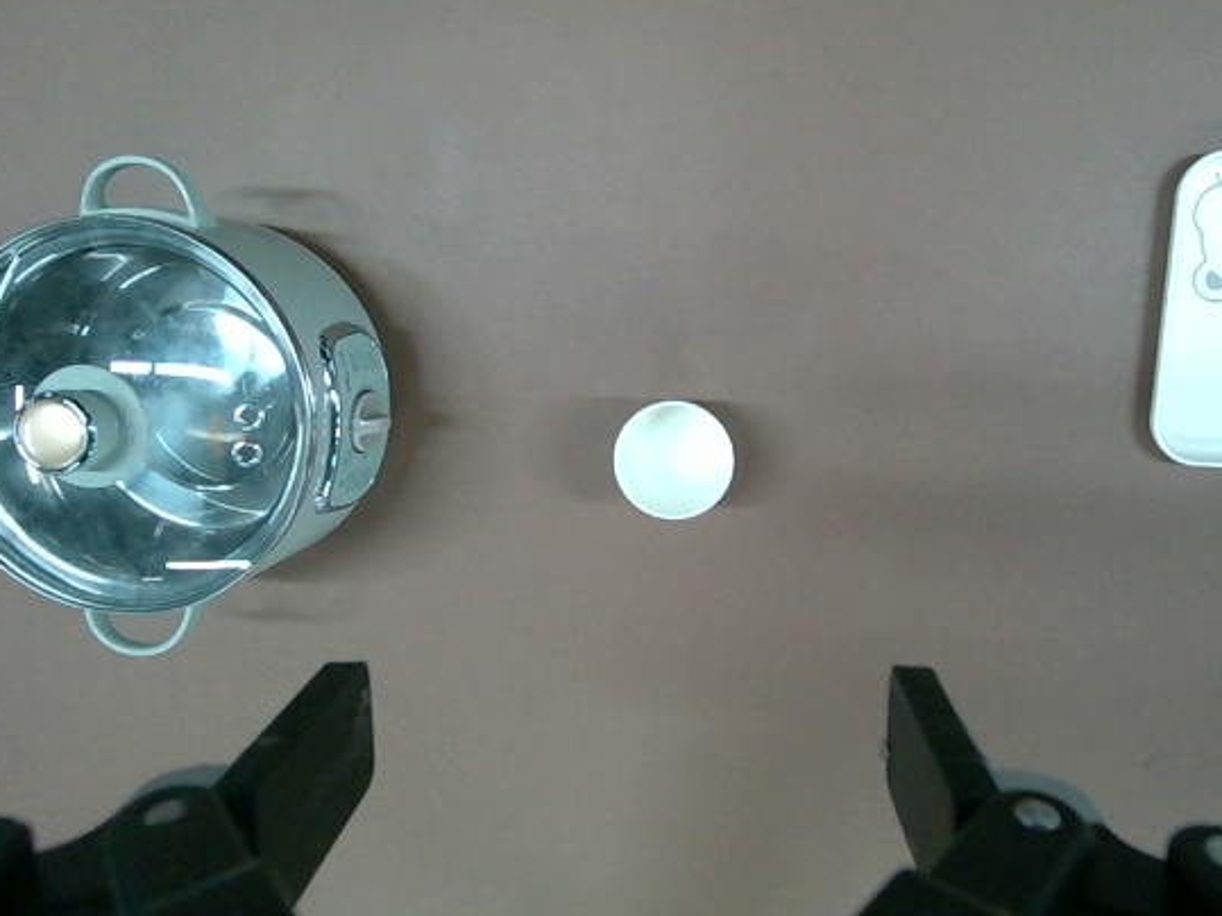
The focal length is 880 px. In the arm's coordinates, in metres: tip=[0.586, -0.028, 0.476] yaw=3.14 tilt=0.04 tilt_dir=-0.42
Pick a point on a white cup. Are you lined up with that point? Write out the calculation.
White cup: at (674, 450)
Where the gripper would land: (693, 433)
Gap right in the image ≈ -0.013 m
Gap up in the image ≈ -0.011 m
Image right, in the arm's axes = (cos(yaw), sin(yaw)) = (cos(3.14), sin(3.14)) = (-1.000, 0.002)
Image up, in the arm's axes = (-sin(yaw), cos(yaw)) = (-0.002, -1.000)
Move = gap right × image right + gap up × image up = -0.013 × (-1.000, 0.002) + (-0.011) × (-0.002, -1.000) = (0.013, 0.011) m
Goal = tip + move = (0.586, -0.028) + (0.013, 0.011) = (0.599, -0.017) m
Distance to move = √(0.013² + 0.011²) = 0.017 m
Lined up (within 0.02 m)? 0.017 < 0.02, so yes
